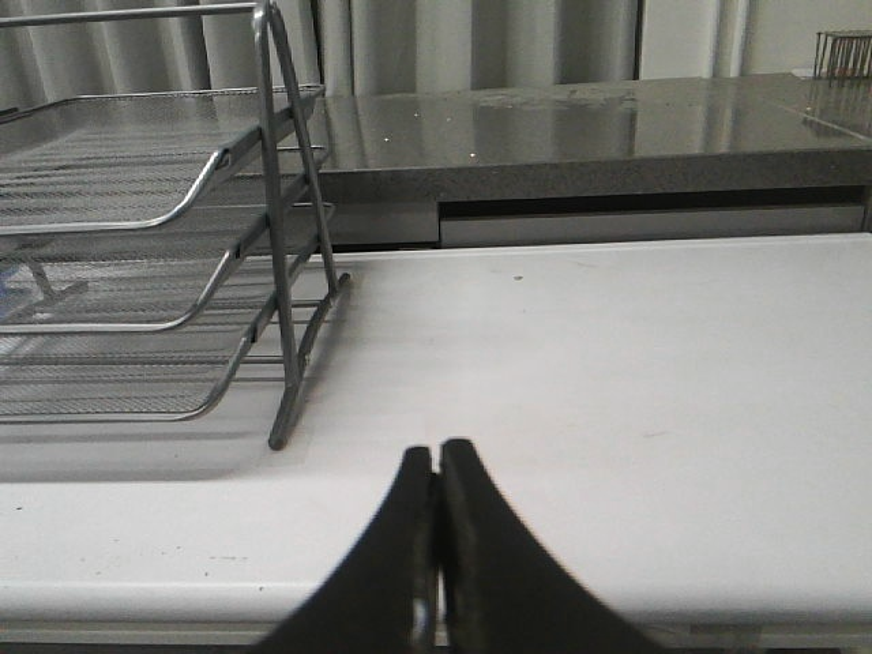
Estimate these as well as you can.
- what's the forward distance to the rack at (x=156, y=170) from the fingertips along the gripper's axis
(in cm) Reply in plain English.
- Along the tool axis, the rack at (x=156, y=170) sits beyond the tool tip by 38.9 centimetres.
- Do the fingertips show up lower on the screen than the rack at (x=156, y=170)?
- Yes.
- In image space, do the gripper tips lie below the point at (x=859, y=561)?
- No.
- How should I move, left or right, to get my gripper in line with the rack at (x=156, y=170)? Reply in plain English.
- With the gripper as reference, the rack at (x=156, y=170) sits to the left.
